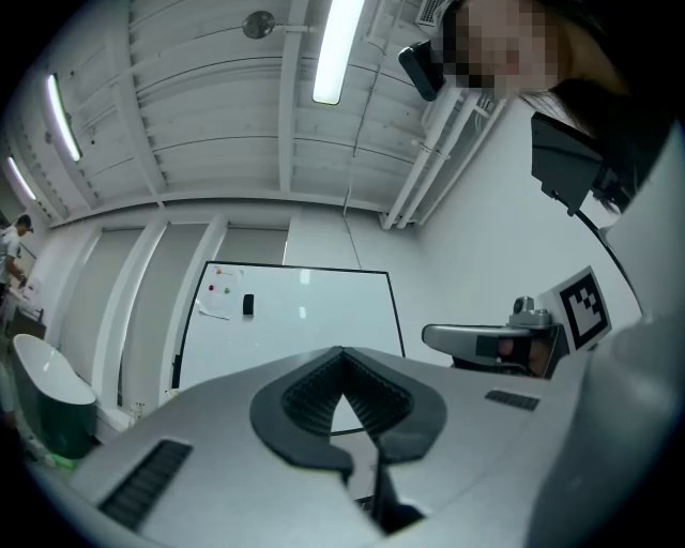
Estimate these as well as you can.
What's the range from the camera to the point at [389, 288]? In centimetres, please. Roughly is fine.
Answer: 105
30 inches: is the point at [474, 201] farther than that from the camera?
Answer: yes
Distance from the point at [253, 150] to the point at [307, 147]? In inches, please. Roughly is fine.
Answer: 22
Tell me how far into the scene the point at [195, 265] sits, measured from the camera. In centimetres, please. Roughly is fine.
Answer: 112
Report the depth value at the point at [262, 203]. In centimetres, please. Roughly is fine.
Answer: 164
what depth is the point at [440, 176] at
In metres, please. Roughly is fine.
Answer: 1.40
